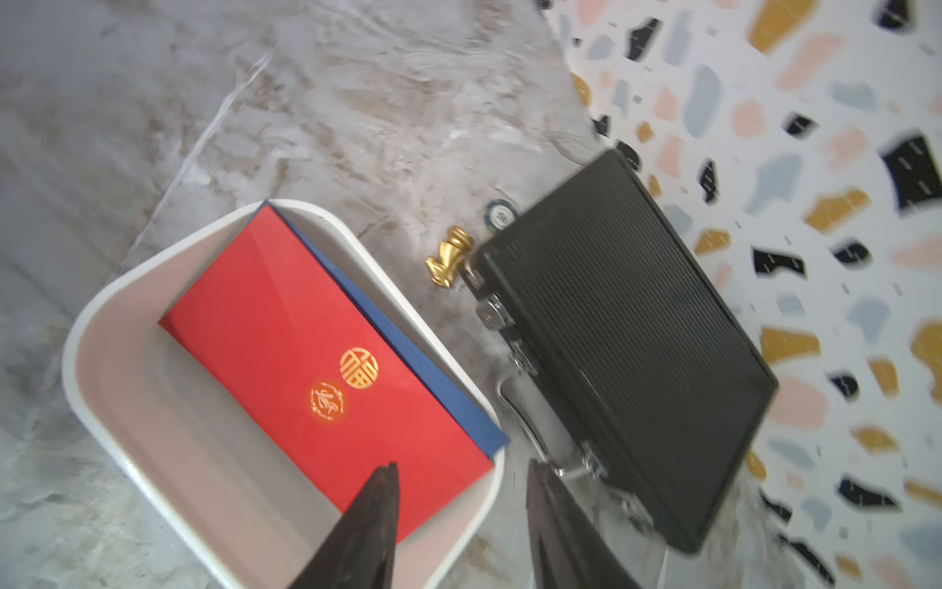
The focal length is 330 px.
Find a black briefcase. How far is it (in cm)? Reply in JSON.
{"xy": [622, 346], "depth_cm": 28.8}
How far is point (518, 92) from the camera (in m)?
0.400
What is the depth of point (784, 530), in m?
0.403
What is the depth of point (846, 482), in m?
0.340
